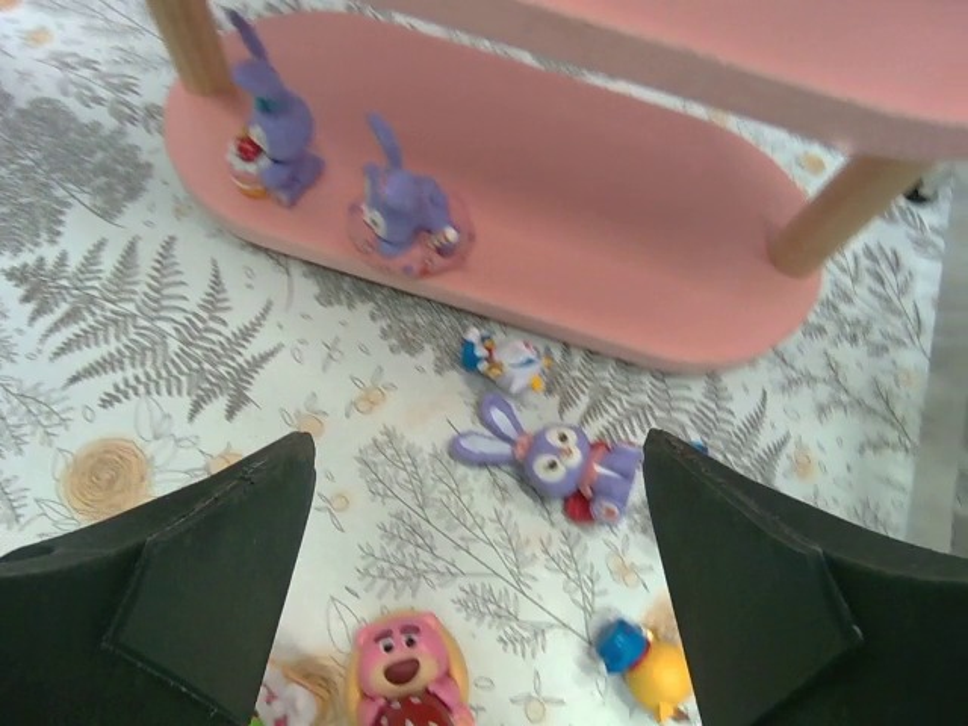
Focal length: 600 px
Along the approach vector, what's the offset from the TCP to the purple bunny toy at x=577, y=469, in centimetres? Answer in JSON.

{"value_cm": 6.4}

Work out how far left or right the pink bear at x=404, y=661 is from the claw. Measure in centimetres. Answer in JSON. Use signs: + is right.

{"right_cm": -3.0}

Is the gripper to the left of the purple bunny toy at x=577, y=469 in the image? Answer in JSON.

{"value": true}

